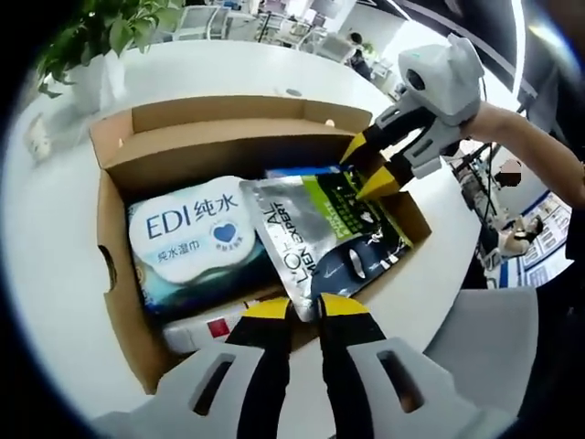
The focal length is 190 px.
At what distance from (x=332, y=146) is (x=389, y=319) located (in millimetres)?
237

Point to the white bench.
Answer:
(55, 238)

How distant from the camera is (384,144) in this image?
19.7cm

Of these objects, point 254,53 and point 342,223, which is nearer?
point 342,223

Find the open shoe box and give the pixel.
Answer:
(120, 183)

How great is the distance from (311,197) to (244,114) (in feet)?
0.652

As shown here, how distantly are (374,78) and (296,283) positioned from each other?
15.579 ft

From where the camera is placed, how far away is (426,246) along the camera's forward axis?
32.0 centimetres

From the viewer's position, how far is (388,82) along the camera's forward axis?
3396 mm

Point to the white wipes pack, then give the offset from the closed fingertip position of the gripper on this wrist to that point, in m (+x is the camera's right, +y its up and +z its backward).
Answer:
[191,229], offset (-0.075, 0.039, 0.003)

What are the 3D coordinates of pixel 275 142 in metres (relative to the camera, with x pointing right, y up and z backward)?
(-0.023, 0.064, -0.170)

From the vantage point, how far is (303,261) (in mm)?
136

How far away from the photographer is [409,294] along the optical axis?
24.8cm

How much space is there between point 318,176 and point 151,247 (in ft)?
0.540

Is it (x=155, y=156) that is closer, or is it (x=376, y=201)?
(x=155, y=156)

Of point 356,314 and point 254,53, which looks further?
point 254,53

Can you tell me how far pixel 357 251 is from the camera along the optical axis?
0.522 ft

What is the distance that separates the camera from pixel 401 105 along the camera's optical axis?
0.554ft

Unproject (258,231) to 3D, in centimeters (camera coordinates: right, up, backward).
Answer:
(-3.1, -1.4, -13.7)

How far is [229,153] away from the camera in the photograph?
0.152 metres
